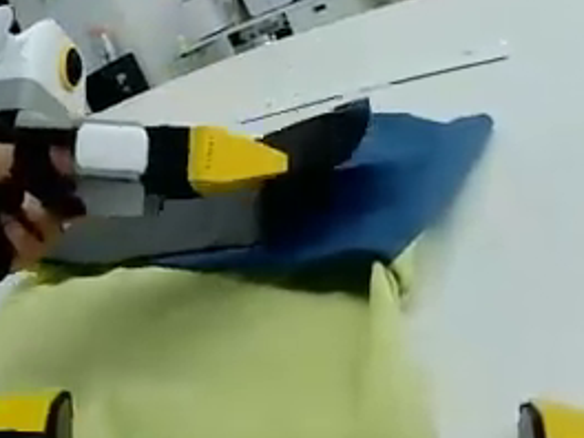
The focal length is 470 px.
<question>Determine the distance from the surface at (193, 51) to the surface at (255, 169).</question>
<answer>The real-world distance between the surface at (193, 51) and the surface at (255, 169) is approximately 2666mm.</answer>
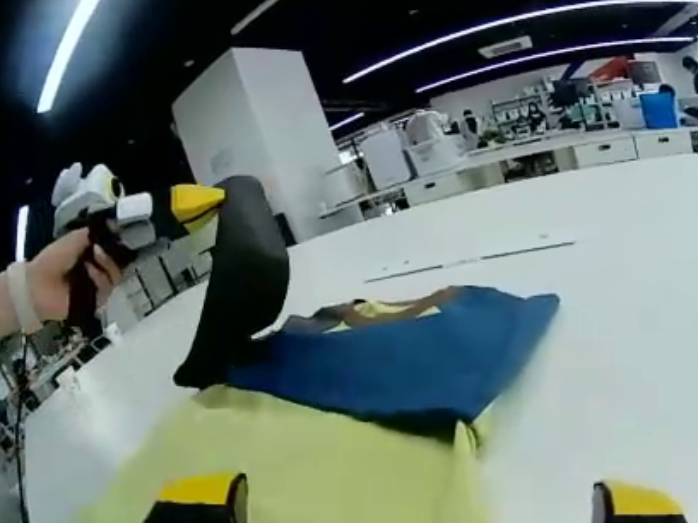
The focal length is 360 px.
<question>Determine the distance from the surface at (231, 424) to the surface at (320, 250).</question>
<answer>The real-world distance between the surface at (231, 424) and the surface at (320, 250) is approximately 741mm.</answer>
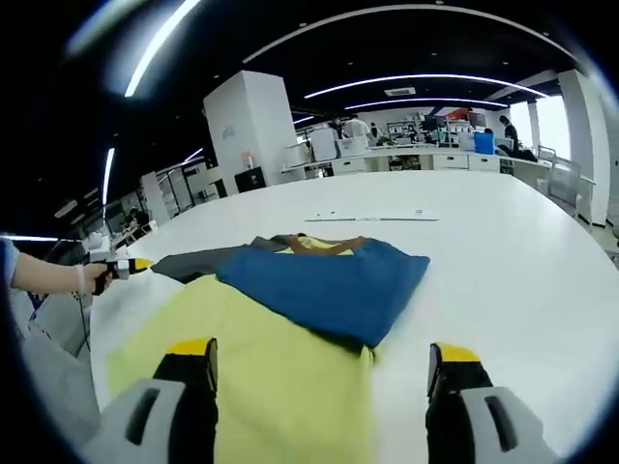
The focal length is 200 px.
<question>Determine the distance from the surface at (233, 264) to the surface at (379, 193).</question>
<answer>The real-world distance between the surface at (233, 264) and the surface at (379, 193) is approximately 440mm.</answer>
